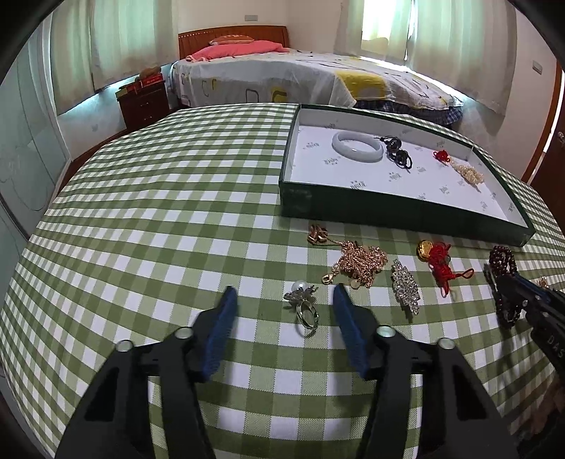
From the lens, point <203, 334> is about 7.7 centimetres away.
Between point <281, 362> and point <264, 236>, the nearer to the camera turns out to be point <281, 362>.
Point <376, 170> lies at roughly 22.6 centimetres from the camera.
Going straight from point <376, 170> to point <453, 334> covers 18.9 centimetres.
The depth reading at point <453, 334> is 10.8 centimetres.
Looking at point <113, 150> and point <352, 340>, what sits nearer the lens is point <352, 340>.
